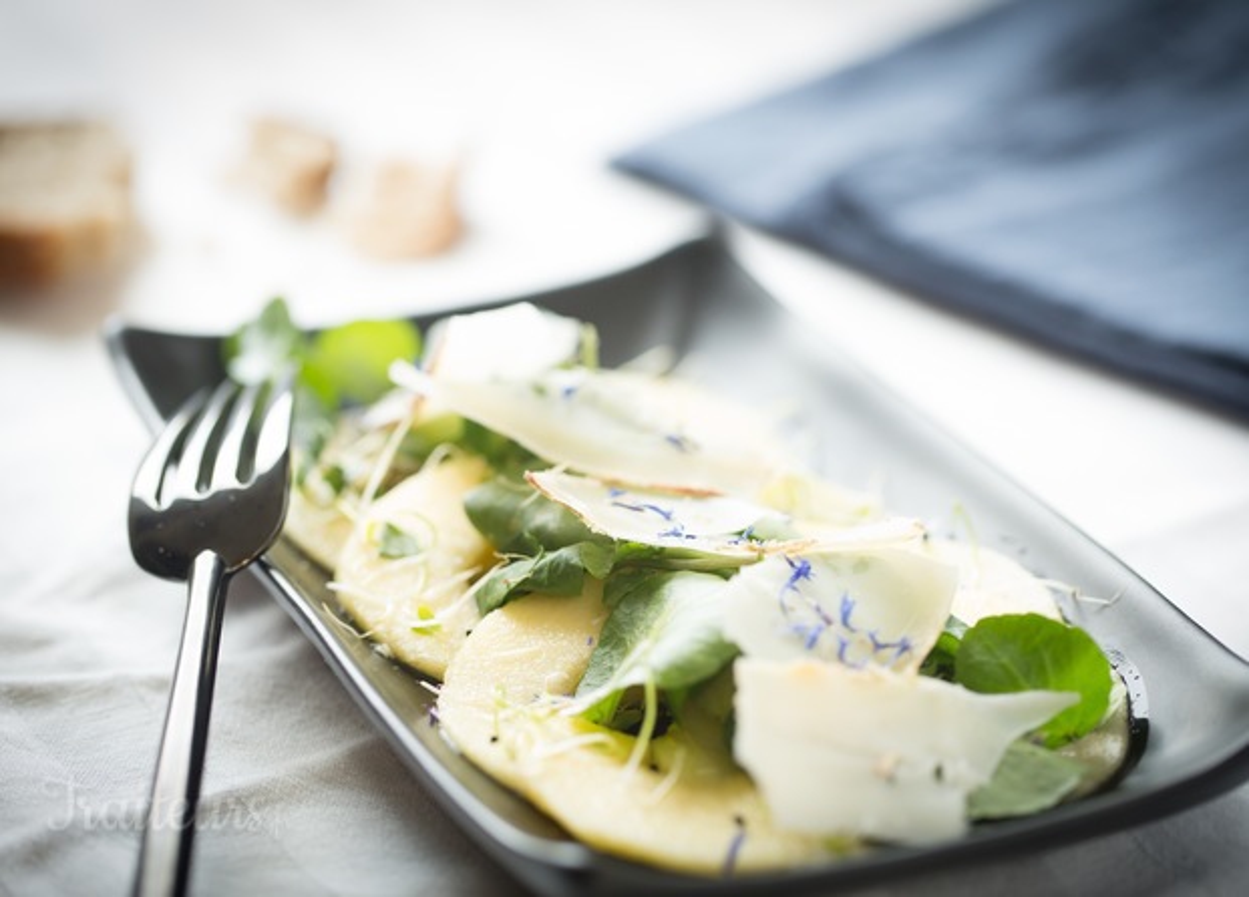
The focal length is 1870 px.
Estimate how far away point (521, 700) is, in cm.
25.6
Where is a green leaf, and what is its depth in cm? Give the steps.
Pixel: (656, 636)
Edges: (582, 698), (723, 580)
Size in pixels = √((723 − 582)² + (698 − 580)²) = 184 px
True size ≈ 2.5 cm
Distance from the camera = focal length × true size / size in pixels = 1870 × 2.5 / 184 = 25.4 cm
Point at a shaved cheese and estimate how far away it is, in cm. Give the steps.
Pixel: (618, 427)
Edges: (393, 375), (787, 463)
Size in pixels = √((787 − 393)² + (463 − 375)²) = 404 px
True size ≈ 6.4 cm
Distance from the camera = focal length × true size / size in pixels = 1870 × 6.4 / 404 = 29.6 cm
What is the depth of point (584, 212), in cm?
46.1
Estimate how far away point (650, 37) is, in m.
0.58
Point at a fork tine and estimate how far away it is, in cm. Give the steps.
Pixel: (202, 441)
Edges: (180, 493), (226, 381)
Size in pixels = √((226 − 180)² + (493 − 381)²) = 121 px
True size ≈ 1.9 cm
Distance from the camera = focal length × true size / size in pixels = 1870 × 1.9 / 121 = 29.4 cm
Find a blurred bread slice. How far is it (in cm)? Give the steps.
Pixel: (407, 212)
Edges: (352, 242), (457, 184)
Size in pixels = √((457 − 352)² + (242 − 184)²) = 120 px
True size ≈ 2.8 cm
Distance from the camera = focal length × true size / size in pixels = 1870 × 2.8 / 120 = 43.6 cm
